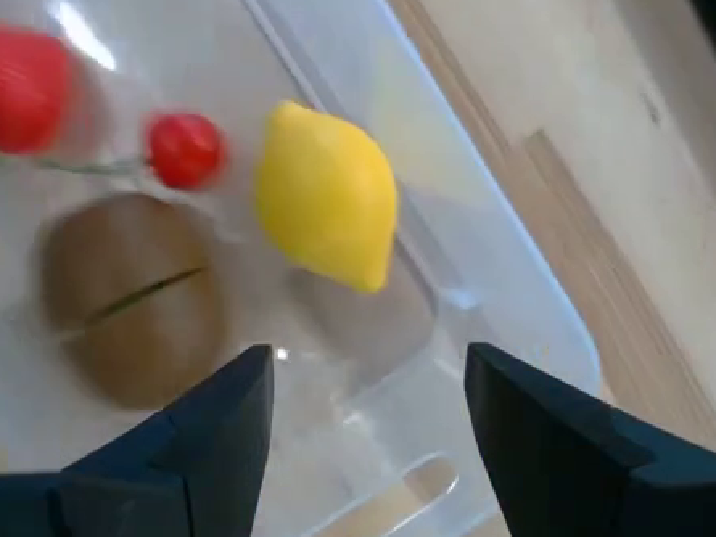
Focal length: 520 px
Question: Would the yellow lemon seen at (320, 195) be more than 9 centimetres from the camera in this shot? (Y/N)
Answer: Y

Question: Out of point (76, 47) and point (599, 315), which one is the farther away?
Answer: Point (599, 315)

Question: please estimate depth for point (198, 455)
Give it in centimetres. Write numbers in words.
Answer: Six centimetres

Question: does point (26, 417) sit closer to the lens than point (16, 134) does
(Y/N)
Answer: N

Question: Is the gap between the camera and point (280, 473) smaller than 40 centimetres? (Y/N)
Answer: Y

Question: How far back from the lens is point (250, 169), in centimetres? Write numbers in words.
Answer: Nineteen centimetres

